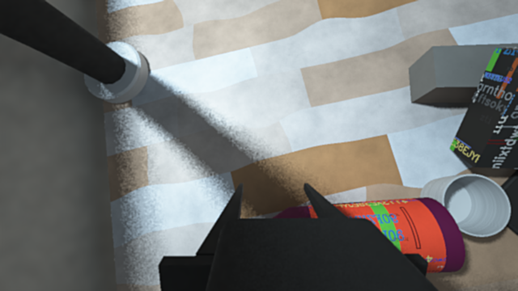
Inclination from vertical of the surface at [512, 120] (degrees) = 51
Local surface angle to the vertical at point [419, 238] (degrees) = 83
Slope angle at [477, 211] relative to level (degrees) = 83
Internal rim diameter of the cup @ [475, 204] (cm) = 5.6
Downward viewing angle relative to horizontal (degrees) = 78
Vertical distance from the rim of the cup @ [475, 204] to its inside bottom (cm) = 3.8
